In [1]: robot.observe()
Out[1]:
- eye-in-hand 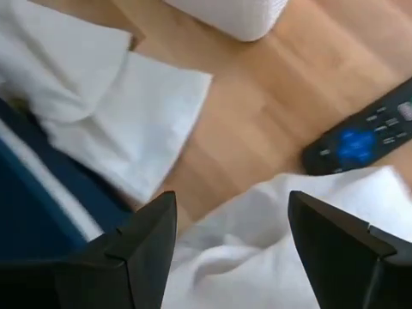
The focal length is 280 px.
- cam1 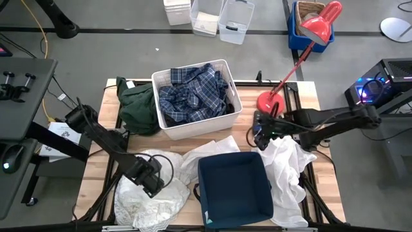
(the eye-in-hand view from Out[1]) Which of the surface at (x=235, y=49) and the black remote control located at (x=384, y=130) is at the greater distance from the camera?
The surface at (x=235, y=49)

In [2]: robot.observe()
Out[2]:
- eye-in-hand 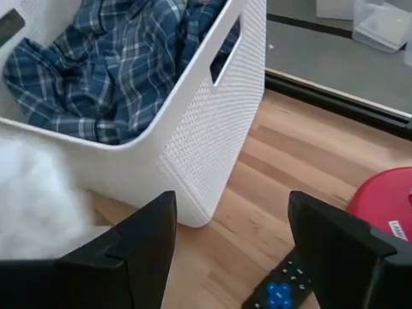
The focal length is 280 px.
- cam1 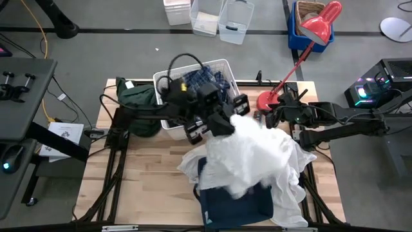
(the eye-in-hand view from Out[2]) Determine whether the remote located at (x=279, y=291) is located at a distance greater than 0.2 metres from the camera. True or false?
True

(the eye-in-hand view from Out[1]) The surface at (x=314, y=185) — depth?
Approximately 0.189 metres

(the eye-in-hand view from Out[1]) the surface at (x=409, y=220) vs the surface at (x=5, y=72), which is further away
The surface at (x=5, y=72)

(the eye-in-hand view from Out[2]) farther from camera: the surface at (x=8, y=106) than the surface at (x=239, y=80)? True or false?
True

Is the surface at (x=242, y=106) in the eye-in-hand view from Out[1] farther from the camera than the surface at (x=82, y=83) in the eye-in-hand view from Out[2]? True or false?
False

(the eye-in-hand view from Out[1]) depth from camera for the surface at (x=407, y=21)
Approximately 0.239 metres

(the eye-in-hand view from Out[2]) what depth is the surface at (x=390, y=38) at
Approximately 1.512 metres

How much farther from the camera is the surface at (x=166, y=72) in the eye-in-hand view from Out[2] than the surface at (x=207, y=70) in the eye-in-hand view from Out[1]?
0.046 metres

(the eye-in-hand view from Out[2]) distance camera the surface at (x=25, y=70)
Approximately 0.416 metres

